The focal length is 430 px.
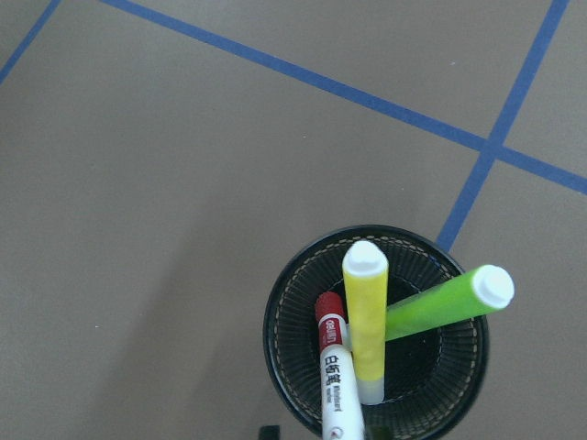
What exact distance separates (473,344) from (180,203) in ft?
0.707

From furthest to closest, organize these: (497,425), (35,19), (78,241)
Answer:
(35,19) > (78,241) > (497,425)

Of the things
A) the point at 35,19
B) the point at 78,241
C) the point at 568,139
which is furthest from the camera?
the point at 35,19

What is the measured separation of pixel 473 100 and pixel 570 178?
0.079 metres

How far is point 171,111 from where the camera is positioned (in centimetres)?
33.6

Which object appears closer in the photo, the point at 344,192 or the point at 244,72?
the point at 344,192

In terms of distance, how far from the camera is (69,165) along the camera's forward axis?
0.342 m

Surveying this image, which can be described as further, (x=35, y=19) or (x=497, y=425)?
(x=35, y=19)

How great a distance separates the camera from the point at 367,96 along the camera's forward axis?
1.003 feet

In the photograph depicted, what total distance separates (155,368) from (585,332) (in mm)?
265

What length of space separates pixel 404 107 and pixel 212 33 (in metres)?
0.169

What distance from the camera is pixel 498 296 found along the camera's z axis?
5.56 inches

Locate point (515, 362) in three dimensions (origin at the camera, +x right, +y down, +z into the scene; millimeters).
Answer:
(128, 81, 245)

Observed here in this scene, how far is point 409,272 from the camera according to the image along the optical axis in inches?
8.59

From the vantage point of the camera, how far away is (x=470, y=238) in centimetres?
26.7

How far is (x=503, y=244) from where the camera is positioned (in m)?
0.262

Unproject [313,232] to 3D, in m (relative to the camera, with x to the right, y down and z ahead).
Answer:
(0.013, 0.007, 0.288)

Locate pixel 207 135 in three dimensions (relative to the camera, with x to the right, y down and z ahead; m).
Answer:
(-0.065, -0.066, 0.324)

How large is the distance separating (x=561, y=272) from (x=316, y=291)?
0.151 meters

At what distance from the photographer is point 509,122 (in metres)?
0.281

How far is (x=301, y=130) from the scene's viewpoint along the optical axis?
1.014 feet

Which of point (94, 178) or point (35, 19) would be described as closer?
point (94, 178)

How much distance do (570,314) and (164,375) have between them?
253 millimetres
